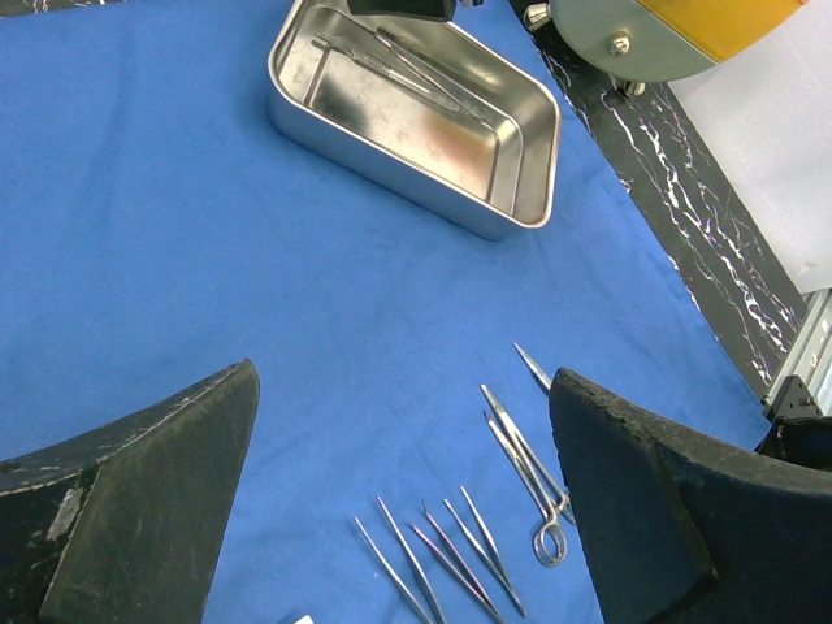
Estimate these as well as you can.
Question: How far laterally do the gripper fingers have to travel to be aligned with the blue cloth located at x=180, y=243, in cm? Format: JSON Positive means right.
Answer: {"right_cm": -13.9}

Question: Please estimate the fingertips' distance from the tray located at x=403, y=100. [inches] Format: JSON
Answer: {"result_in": 13.7}

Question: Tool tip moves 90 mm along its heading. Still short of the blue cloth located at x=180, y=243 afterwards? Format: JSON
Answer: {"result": true}

